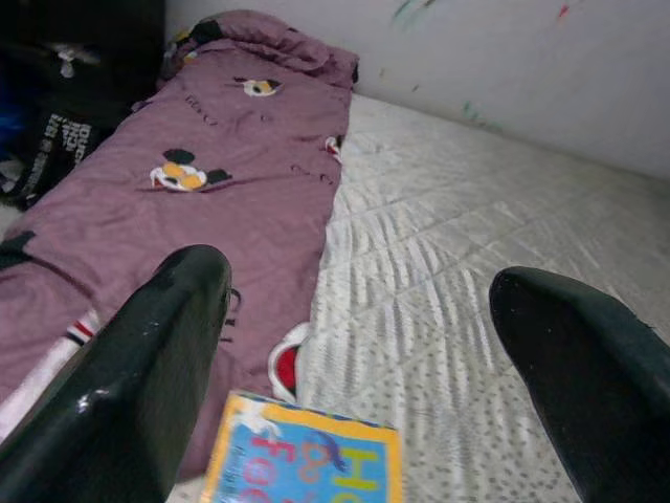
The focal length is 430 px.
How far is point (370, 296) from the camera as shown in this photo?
0.632 m

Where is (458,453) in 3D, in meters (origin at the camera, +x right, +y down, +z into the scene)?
(0.132, 0.222, 0.470)

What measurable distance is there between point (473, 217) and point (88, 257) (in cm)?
71.5

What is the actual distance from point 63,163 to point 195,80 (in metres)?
0.386

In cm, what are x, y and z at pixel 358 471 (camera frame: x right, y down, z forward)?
(2.0, 21.2, 41.2)

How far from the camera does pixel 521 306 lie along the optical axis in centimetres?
9.0

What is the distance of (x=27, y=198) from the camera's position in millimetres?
1066

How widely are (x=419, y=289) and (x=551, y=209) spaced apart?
0.578 metres

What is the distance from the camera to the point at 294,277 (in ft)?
1.898

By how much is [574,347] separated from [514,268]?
2.7 centimetres

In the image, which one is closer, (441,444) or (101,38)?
(441,444)

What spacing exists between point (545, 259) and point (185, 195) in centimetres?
68.7

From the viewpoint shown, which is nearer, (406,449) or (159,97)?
(406,449)

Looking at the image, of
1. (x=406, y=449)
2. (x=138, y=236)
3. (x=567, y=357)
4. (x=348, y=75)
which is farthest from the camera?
(x=348, y=75)

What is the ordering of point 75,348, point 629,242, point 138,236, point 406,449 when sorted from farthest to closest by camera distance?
point 629,242 > point 138,236 > point 406,449 > point 75,348

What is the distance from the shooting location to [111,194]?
24.62 inches

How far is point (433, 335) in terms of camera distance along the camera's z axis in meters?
0.601

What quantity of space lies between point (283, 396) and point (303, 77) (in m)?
0.979

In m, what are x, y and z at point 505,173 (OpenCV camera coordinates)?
(0.453, -0.212, 1.156)

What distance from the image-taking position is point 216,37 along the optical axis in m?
1.186

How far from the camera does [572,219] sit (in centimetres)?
104.0

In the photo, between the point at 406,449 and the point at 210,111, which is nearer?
the point at 406,449

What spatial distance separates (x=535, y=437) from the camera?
0.512m
